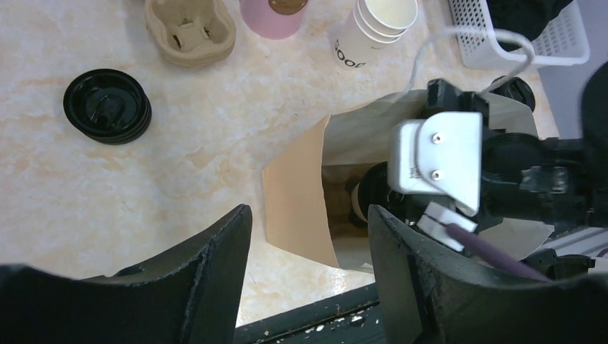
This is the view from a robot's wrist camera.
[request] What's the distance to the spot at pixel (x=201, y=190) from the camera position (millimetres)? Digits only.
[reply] 443
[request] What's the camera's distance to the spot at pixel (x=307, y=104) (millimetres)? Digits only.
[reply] 522
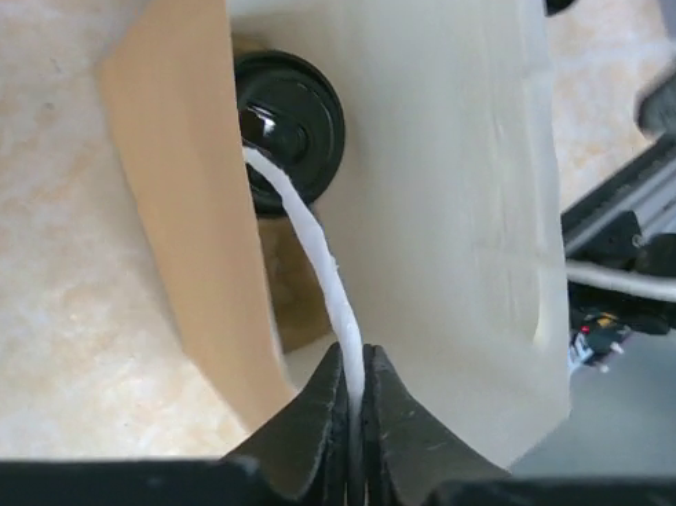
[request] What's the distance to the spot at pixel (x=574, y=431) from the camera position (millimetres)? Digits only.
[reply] 648
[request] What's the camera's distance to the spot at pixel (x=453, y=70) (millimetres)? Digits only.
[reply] 282
